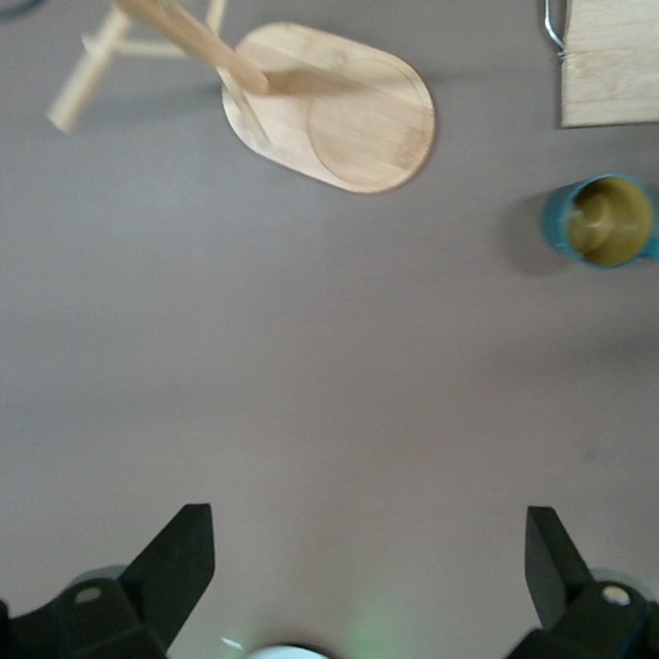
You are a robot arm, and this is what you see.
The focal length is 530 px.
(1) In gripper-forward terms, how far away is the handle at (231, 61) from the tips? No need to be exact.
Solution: around 29 cm
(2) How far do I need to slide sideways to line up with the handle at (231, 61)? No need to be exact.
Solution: left: 13 cm
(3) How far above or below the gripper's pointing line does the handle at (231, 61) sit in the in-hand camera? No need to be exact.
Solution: up: 26 cm
